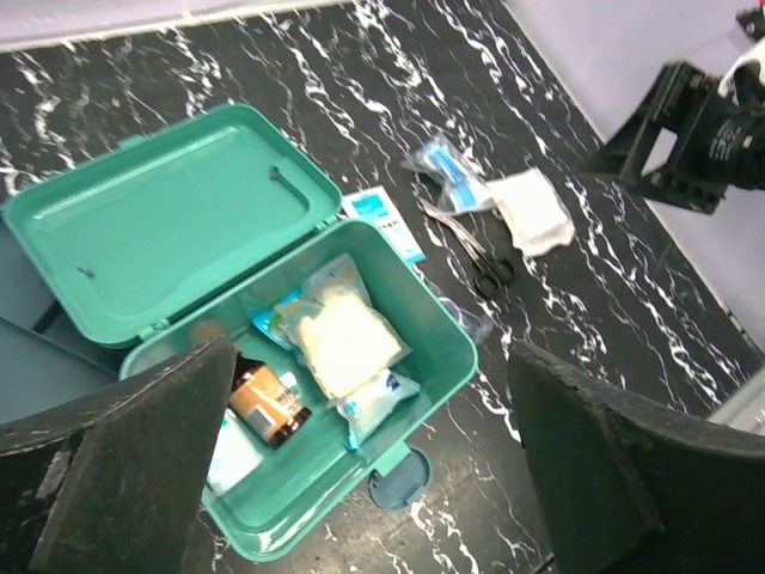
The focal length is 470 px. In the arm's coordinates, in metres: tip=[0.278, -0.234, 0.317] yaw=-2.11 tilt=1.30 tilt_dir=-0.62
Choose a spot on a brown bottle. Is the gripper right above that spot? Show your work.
Brown bottle: pixel (275, 413)
Spot straight below the gripper: (277, 437)
Offset right in the image ≈ -0.004 m
Offset up in the image ≈ 0.019 m
Image right, in the arm's axes = (cos(yaw), sin(yaw)) = (cos(-2.11), sin(-2.11)) = (-0.513, -0.858)
Image up, in the arm's axes = (-sin(yaw), cos(yaw)) = (0.858, -0.513)
Move = offset right × image right + offset up × image up = -0.004 × (-0.513, -0.858) + 0.019 × (0.858, -0.513) = (0.018, -0.006) m
Goal = tip + move = (0.278, -0.234) + (0.018, -0.006) = (0.296, -0.240) m
Length of the move = √(0.018² + (-0.006)²) = 0.019 m
Lined up (within 0.02 m)? 0.019 < 0.02, so yes
